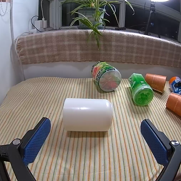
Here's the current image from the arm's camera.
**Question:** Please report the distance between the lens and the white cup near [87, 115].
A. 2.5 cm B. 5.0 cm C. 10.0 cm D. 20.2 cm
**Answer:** D

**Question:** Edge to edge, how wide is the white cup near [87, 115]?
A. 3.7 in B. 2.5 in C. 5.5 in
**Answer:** A

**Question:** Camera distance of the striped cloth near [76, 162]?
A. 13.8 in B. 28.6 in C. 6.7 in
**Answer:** C

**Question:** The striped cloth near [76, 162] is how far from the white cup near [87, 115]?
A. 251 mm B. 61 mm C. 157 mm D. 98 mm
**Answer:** D

